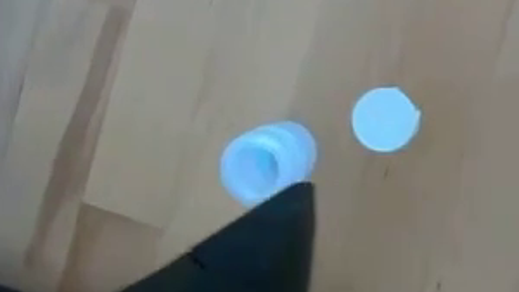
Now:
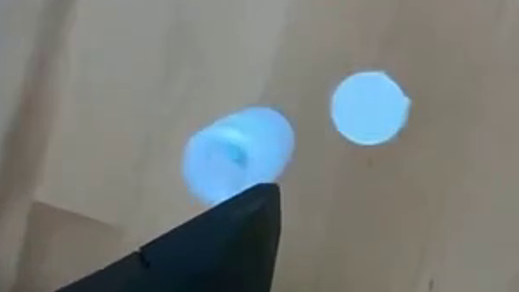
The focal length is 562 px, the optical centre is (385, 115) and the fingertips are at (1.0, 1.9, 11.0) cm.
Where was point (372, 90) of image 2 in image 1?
[388, 104]
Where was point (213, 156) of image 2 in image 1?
[248, 161]
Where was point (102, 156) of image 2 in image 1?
[146, 163]
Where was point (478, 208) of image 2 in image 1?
[482, 215]
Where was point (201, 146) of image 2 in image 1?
[237, 151]
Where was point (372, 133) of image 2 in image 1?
[387, 142]
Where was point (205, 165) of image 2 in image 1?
[240, 169]
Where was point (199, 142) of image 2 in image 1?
[236, 148]
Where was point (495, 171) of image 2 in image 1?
[498, 181]
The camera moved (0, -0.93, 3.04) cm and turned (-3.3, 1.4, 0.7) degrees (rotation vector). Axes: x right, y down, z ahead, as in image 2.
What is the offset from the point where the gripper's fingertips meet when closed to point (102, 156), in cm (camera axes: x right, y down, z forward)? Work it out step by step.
Match in image 1: (146, 163)
Lens distortion: small
Without the rotation = (146, 163) rotated by (3.3, -1.4, -0.7) degrees = (131, 134)
Disparity in x = 131 - 102 = 29 px
Pixels from centre = 131 - 385 = -254 px
Depth = (focal length · move right - pixels from centre · move ahead) / disparity = (562 · 0 - (-254) · 3.04) / 29 = (0 - (-772.16)) / 29 = 772.16 / 29 = 26.6 cm
Right of the camera = (x - centre x) · depth / focal length = (102 - 385) · 26.6 / 562 = -13.4 cm
Down from the camera = (y - centre y) · depth / focal length = (156 - 115) · 26.6 / 562 = 1.9 cm
From the fingertips = (right, down, depth) - fingertips = (-13.4, 1.9, 26.6) - (1.0, 1.9, 11.0) = (-14.4, 0.0, 15.6) cm
Is that point where the fingertips would close? no
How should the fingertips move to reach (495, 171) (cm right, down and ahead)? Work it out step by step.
Match in image 1: (498, 181)
Lens distortion: small
Without the rotation = (498, 181) rotated by (3.3, -1.4, -0.7) degrees = (484, 147)
Disparity in y = 147 - 171 = -24 px
Pixels from centre = 147 - 115 = 32 px
Depth = (focal length · move down - pixels from centre · move ahead) / disparity = (562 · (-0.93) - 32 · 3.04) / (-24) = (-522.66 - 97.28) / (-24) = -619.94 / (-24) = 25.8 cm
Right of the camera = (x - centre x) · depth / focal length = (495 - 385) · 25.8 / 562 = 5.0 cm
Down from the camera = (y - centre y) · depth / focal length = (171 - 115) · 25.8 / 562 = 2.6 cm
From the fingertips = (right, down, depth) - fingertips = (5.0, 2.6, 25.8) - (1.0, 1.9, 11.0) = (4.0, 0.7, 14.8) cm
Is that point where the fingertips would close? no
